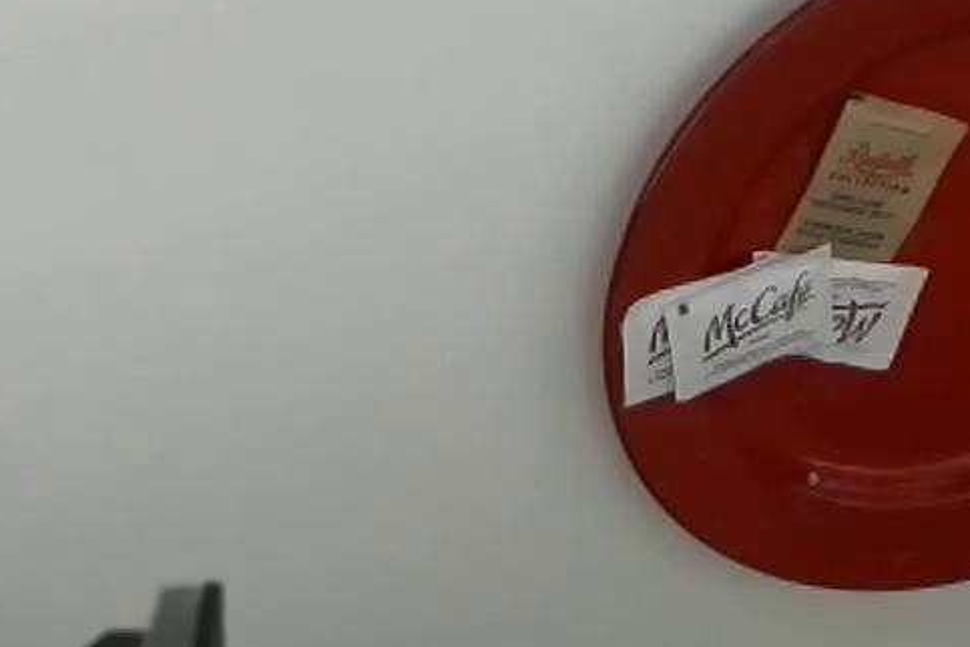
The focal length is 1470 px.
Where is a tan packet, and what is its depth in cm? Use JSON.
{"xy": [890, 145], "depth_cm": 48.9}
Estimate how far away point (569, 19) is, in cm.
45.8
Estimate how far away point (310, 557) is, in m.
0.568
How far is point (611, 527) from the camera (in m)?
0.574
